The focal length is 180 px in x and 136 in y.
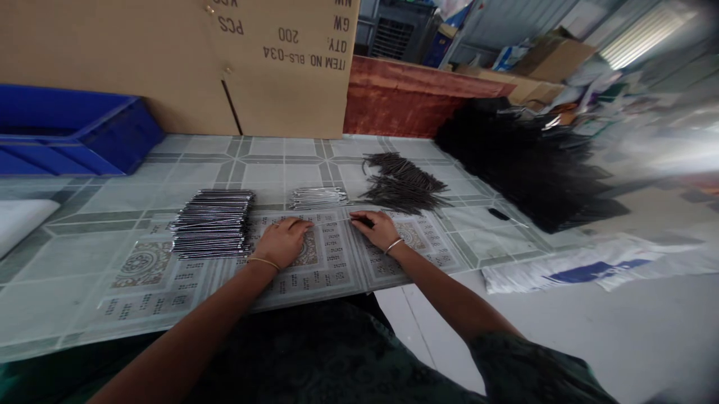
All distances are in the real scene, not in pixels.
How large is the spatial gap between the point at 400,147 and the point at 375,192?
382 mm

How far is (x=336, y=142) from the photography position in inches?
26.86

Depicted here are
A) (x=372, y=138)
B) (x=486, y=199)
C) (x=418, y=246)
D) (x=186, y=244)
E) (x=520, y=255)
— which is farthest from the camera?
(x=372, y=138)

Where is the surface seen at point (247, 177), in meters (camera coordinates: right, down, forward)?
(-0.280, -0.098, 0.479)

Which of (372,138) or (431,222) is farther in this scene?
(372,138)

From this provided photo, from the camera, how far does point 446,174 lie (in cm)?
66.9

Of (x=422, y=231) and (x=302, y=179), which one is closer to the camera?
(x=422, y=231)

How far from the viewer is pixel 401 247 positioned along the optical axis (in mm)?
350

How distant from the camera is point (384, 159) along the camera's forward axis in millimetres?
605

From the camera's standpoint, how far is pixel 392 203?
498mm

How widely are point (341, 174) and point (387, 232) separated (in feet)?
0.964

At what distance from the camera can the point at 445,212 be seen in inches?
20.65

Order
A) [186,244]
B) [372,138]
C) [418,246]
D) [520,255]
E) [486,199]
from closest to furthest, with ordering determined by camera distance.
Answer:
[186,244] → [418,246] → [520,255] → [486,199] → [372,138]

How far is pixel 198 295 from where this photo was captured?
285mm

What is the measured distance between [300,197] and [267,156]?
0.247 metres

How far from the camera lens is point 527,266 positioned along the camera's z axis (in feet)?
3.194

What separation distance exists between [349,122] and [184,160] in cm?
55.4

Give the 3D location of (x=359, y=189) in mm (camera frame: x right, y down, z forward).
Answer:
(22, -58, 518)

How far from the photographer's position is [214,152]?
0.525 m

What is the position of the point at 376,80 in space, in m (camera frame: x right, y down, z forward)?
(0.081, -0.525, 0.567)

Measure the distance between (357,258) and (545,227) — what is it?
61.6 centimetres

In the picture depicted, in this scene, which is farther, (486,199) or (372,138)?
(372,138)

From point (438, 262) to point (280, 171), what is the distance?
51.3 centimetres
